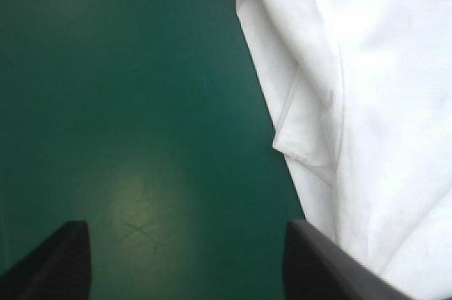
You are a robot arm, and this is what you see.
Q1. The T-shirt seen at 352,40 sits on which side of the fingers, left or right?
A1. right

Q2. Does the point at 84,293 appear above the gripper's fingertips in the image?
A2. no

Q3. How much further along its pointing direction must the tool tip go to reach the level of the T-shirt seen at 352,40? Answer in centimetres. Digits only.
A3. 15.3

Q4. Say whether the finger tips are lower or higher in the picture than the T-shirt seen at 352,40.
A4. lower

